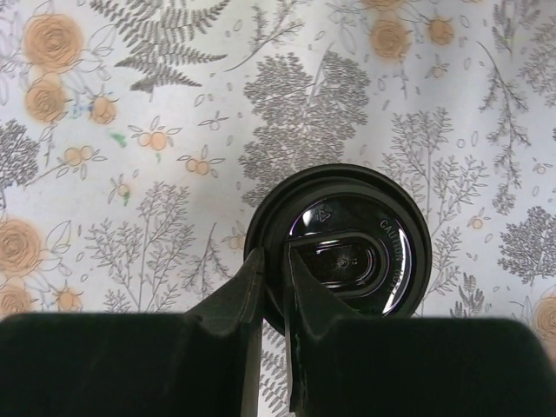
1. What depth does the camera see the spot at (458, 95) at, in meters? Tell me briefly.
Maybe 0.253 m.
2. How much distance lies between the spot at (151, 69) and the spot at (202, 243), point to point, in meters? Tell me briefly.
Close to 0.129 m.
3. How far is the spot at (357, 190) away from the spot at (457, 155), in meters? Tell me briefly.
Around 0.150 m, point to point.
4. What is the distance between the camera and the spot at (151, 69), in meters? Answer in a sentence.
It's about 0.240 m away.
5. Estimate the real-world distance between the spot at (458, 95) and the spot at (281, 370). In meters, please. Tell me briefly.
About 0.245 m apart.
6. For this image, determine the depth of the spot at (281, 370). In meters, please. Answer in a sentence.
The camera is 0.254 m from the spot at (281, 370).
